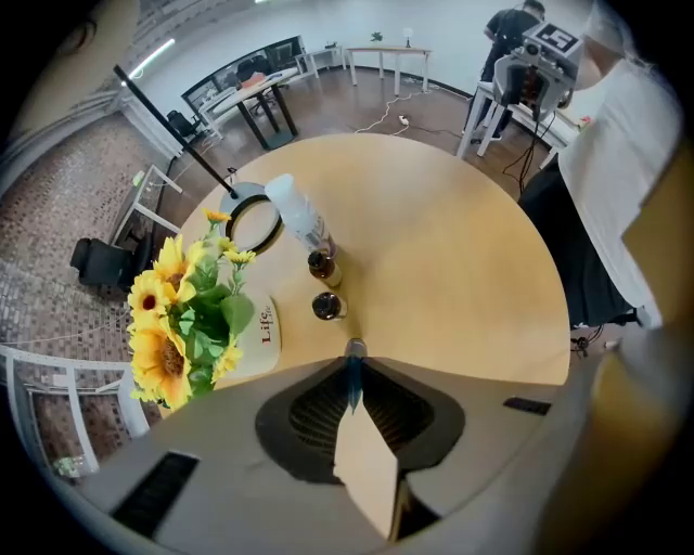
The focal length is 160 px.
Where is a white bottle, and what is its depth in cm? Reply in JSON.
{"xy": [299, 217], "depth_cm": 14.8}
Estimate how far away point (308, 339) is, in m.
0.218
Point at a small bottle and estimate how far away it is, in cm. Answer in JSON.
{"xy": [329, 307], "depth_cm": 15.2}
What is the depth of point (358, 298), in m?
0.227
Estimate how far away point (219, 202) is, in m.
0.341
